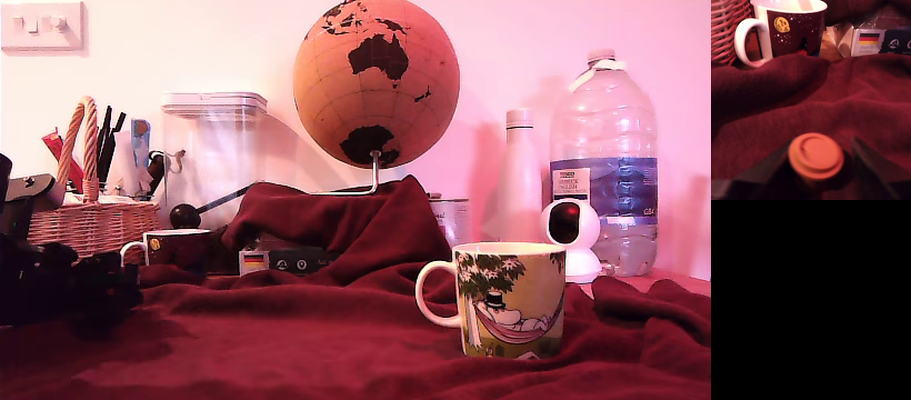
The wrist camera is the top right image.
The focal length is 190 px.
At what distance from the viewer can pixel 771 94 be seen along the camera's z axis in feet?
0.555

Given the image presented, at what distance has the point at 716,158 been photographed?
12.9 cm

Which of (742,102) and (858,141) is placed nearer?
(858,141)

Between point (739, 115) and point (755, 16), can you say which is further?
point (755, 16)

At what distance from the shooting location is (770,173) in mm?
83

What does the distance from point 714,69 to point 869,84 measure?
16.3 cm

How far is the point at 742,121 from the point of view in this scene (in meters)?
0.152

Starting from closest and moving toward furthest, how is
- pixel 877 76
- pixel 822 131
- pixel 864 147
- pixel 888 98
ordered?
1. pixel 864 147
2. pixel 822 131
3. pixel 888 98
4. pixel 877 76

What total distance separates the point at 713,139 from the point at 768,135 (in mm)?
38

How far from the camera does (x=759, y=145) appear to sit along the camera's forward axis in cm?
14.0

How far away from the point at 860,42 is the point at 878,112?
126 millimetres

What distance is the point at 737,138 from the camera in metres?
0.142

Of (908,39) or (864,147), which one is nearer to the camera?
(864,147)

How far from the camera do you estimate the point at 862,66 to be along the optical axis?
0.808 feet

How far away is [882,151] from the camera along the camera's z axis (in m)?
0.144

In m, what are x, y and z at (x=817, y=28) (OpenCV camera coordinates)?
(0.007, -0.076, 0.203)

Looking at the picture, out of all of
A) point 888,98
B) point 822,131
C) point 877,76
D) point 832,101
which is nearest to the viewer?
point 822,131

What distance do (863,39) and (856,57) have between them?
0.024 m

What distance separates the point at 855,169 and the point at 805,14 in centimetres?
14.5

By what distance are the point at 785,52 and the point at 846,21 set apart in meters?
0.111

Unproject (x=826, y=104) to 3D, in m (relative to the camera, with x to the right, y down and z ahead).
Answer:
(0.014, 0.004, 0.166)

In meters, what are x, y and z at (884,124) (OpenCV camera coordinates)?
(0.061, 0.020, 0.153)

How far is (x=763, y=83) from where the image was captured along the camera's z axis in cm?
16.1
